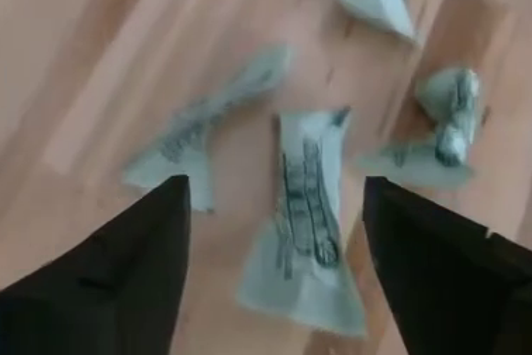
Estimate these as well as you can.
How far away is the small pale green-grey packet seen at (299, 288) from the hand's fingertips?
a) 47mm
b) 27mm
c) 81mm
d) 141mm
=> b
